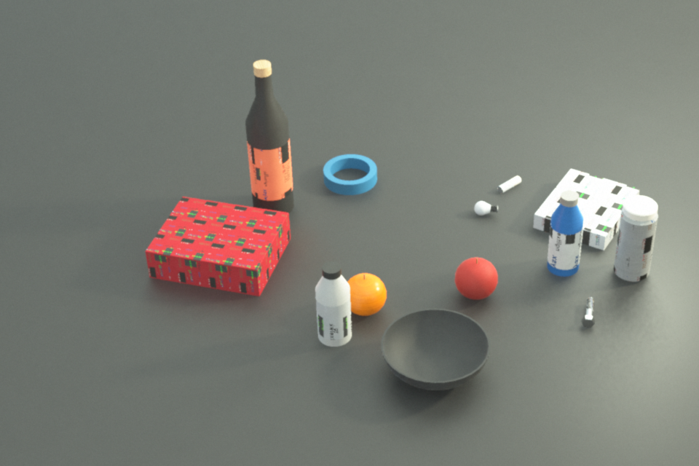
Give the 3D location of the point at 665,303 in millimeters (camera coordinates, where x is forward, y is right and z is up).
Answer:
(2072, 524, -117)

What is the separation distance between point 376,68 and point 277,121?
58.8 cm

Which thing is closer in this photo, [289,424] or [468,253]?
[289,424]

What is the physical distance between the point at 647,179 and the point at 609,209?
0.168m

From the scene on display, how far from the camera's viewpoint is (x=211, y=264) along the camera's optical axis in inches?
82.79

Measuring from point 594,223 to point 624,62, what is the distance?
633mm

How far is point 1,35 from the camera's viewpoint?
113.54 inches

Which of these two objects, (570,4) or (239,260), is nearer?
(239,260)

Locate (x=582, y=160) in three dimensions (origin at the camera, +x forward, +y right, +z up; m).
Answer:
(2.410, 0.449, 0.140)

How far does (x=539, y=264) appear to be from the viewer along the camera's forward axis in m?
2.162

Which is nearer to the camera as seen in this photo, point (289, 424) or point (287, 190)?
point (289, 424)

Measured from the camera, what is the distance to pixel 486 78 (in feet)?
8.746

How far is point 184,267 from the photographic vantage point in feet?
6.973

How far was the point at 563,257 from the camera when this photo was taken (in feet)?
6.921

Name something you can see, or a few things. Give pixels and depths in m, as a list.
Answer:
- battery (509,184): 2.332 m

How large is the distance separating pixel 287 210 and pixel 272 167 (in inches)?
4.16

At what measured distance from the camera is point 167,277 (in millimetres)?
2151

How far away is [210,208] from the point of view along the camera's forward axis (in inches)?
87.45
